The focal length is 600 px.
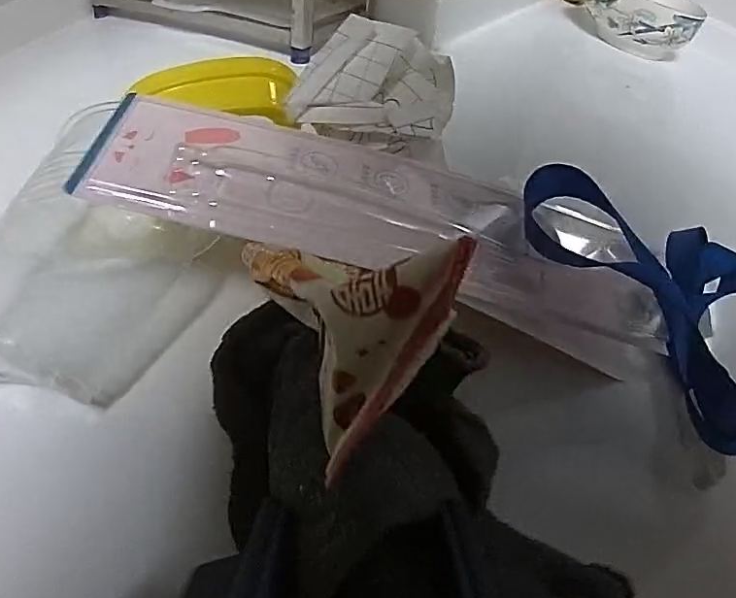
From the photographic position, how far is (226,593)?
8.4 centimetres

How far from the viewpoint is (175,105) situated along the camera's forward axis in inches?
6.95

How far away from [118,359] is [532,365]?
0.136m

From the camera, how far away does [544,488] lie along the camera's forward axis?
0.528 feet

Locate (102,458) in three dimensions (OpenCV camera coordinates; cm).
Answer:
(-7.6, 4.4, 15.3)

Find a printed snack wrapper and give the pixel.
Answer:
(374, 337)

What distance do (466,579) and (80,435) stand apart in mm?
123

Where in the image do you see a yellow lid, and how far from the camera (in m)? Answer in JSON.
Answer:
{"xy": [218, 89], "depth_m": 0.185}

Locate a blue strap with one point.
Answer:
[685, 298]

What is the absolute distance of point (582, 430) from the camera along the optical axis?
17.7 cm

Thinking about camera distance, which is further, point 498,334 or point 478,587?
point 498,334

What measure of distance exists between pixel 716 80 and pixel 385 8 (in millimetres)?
332

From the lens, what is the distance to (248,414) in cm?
13.4

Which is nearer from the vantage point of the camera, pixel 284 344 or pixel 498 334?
pixel 284 344

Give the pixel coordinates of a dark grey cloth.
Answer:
(364,463)

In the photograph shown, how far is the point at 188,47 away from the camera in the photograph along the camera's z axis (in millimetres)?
368

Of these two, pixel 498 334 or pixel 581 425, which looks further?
pixel 498 334

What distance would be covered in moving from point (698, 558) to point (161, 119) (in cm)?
21.2

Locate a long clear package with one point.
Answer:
(286, 191)

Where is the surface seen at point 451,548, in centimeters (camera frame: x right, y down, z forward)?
(1.4, 4.3, 9.5)

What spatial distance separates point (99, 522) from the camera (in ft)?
0.458

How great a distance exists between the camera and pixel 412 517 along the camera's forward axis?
0.105 meters
